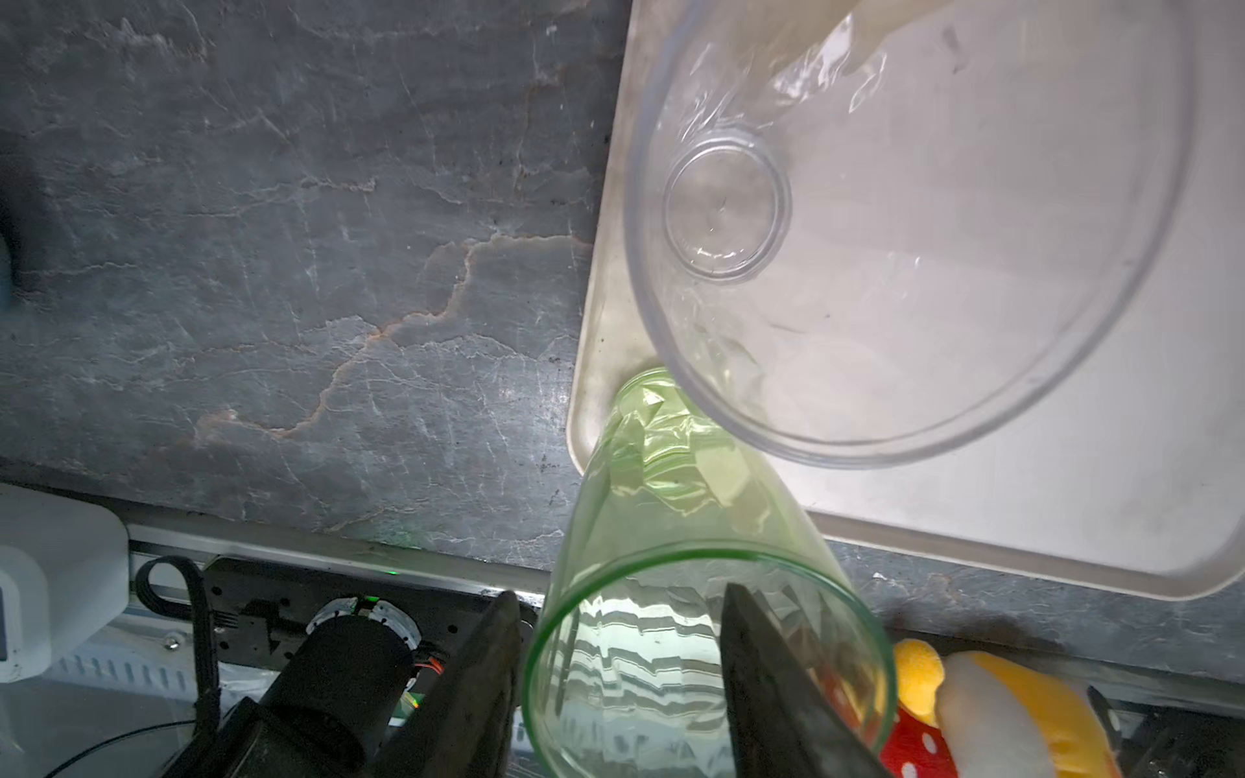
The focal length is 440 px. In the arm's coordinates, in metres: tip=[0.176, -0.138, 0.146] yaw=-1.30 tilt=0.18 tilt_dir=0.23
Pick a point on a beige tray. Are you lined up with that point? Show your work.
Beige tray: pixel (1100, 495)
Going straight down, the gripper lands at: (619, 405)
Error right in the image ~ 0.265 m
Error up in the image ~ -0.053 m
Image right, in the arm's axes = (cos(yaw), sin(yaw)) = (cos(-1.30), sin(-1.30)) = (0.267, -0.964)
Image up, in the arm's axes = (-sin(yaw), cos(yaw)) = (0.964, 0.267)
Move = error right * image right + error up * image up = 0.265 * (0.267, -0.964) + (-0.053) * (0.964, 0.267) = (0.020, -0.270) m
Target = tip + move = (0.176, -0.138) + (0.020, -0.270) = (0.196, -0.408) m
Length of the move = sqrt(0.020**2 + (-0.270)**2) = 0.271 m
Lined up (within 0.02 m)? 0.271 >= 0.02, so no
